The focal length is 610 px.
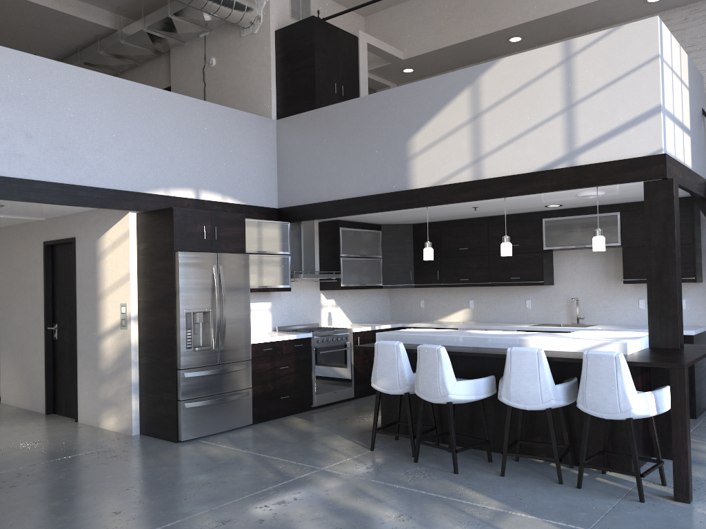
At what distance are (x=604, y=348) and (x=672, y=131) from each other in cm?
201

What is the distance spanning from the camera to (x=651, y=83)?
4862 mm

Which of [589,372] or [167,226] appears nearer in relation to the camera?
[589,372]

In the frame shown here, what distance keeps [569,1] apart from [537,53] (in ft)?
7.53

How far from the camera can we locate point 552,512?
3.74 meters

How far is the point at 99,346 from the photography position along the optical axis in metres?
6.37

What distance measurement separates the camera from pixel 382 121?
6.55 metres

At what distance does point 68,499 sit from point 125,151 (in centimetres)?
330

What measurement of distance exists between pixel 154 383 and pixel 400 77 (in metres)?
6.00

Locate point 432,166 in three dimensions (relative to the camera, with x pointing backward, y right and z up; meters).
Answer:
(-6.14, 0.80, 1.08)

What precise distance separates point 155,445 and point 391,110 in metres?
4.07

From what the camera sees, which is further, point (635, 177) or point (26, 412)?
point (26, 412)

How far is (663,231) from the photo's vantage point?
15.7 feet

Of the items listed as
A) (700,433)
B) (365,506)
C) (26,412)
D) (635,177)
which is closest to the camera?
(365,506)

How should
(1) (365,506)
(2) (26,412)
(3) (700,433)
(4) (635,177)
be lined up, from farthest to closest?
(2) (26,412), (3) (700,433), (4) (635,177), (1) (365,506)

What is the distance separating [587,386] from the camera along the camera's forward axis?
408 centimetres

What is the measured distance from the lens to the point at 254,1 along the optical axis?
7608 mm

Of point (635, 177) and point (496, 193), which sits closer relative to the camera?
point (635, 177)

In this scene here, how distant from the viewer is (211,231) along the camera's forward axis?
19.7ft

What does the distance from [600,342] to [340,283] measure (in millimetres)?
3932

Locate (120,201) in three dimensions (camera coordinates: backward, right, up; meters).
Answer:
(-5.90, -2.25, 0.70)

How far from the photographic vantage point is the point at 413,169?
6293mm

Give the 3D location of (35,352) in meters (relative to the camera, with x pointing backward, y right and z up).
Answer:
(-7.32, -3.80, -0.94)
